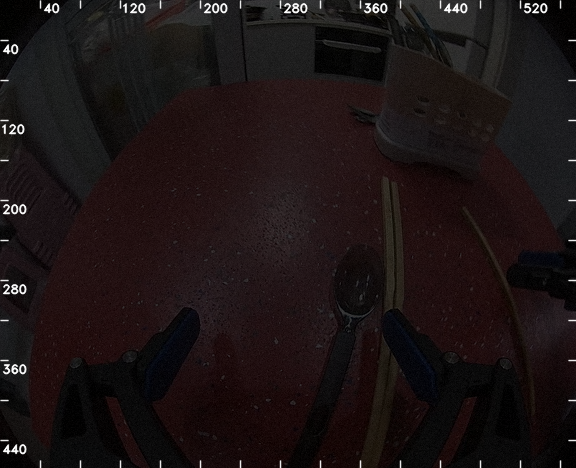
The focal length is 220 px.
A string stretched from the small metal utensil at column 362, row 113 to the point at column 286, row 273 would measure 0.276 m.
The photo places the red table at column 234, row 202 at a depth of 0.187 m.
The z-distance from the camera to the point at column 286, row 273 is 0.149 m.
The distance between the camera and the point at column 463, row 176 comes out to 0.213 m.
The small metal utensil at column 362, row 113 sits 0.280 m from the camera.
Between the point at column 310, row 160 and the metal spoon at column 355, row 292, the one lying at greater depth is the point at column 310, row 160.
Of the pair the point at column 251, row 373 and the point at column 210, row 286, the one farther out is the point at column 210, row 286.
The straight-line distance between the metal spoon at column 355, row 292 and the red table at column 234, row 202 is 0.125 m.
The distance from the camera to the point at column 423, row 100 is 0.159 m.
